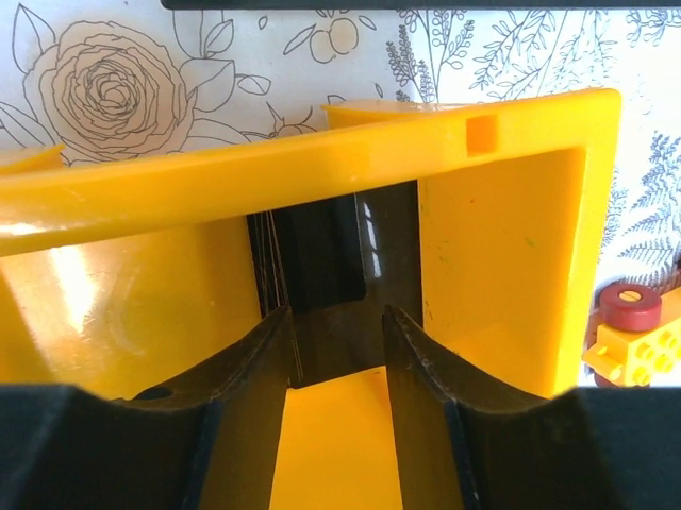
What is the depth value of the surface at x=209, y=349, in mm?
About 155 millimetres.
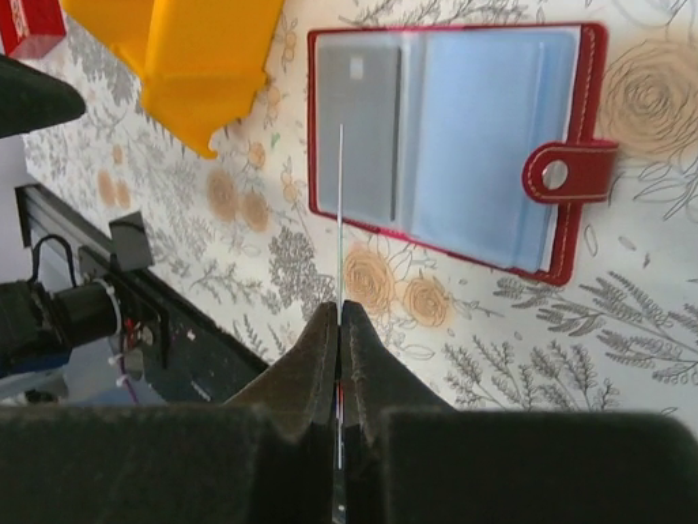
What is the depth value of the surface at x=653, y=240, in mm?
About 198 millimetres.
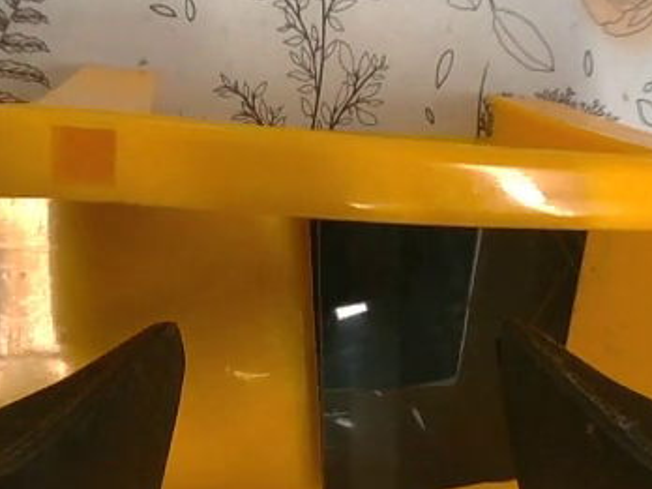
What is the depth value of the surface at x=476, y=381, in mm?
About 192 millimetres.
